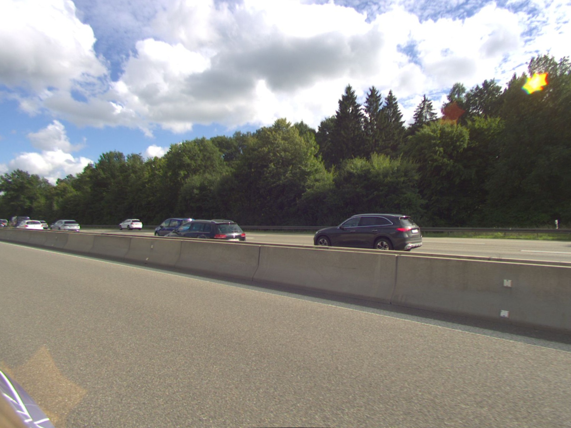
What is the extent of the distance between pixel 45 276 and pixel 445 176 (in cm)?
4519

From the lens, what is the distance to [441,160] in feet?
141

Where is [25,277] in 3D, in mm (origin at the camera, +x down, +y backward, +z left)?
(1614, -9533, 6802)

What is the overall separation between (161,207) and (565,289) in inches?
2795

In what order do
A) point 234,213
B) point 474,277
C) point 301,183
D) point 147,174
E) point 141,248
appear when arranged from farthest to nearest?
point 147,174 > point 234,213 > point 301,183 > point 141,248 > point 474,277

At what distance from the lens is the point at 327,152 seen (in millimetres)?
75824

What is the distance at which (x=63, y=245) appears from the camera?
18.2 meters

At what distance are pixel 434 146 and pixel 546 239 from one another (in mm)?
23042

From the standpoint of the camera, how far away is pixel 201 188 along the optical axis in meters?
59.4

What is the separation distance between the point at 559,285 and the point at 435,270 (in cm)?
160

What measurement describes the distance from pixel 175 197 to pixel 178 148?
932 cm

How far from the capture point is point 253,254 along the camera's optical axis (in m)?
8.64

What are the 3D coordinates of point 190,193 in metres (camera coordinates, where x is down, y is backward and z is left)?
(-3.33, -59.36, 15.80)

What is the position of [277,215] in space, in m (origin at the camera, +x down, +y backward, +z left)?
(0.18, -53.14, 1.17)

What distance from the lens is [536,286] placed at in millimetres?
4698

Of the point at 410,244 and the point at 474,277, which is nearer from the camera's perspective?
the point at 474,277

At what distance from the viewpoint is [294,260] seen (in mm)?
7646

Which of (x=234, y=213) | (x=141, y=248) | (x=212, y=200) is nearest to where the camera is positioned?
(x=141, y=248)

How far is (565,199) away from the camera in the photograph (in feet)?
119

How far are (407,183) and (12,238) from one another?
3390 cm

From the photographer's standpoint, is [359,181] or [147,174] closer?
[359,181]

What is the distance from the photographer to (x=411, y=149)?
4891cm

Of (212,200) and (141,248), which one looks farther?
(212,200)
